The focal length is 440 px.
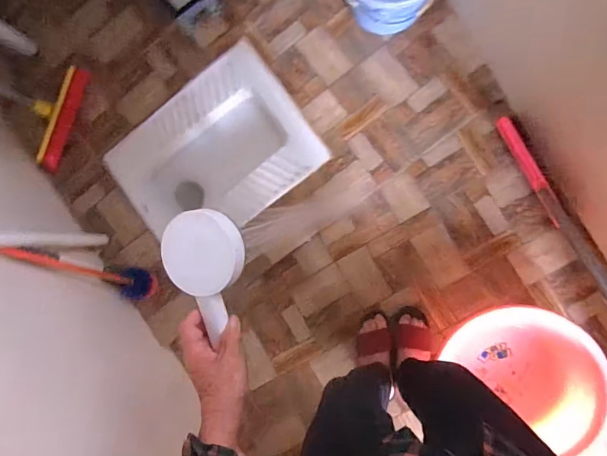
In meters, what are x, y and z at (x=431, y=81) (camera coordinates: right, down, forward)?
(0.333, -0.385, 1.192)

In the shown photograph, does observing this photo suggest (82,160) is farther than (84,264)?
Yes

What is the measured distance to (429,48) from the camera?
3.937 ft

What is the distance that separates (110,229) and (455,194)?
0.985m

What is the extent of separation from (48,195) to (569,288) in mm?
1402

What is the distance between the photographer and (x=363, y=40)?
3.910 ft

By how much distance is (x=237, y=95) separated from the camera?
4.077ft

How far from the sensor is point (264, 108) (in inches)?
48.64

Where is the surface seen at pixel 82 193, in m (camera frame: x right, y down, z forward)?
(-0.640, -0.100, 1.248)

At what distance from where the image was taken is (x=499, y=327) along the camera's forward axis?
1.173 metres

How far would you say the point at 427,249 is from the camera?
1.204 metres

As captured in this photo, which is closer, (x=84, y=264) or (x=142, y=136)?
(x=84, y=264)

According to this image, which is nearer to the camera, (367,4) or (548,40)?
(367,4)

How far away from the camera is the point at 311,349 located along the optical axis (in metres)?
1.236

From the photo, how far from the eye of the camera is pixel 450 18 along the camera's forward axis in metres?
1.176

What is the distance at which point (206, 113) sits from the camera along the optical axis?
4.088ft

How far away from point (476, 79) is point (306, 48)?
453mm

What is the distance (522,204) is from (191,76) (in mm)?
968

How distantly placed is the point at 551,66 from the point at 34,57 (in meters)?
1.439

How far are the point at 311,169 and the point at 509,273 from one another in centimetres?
59.1

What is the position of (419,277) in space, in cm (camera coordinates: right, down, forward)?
(31.1, 13.4, 120.6)
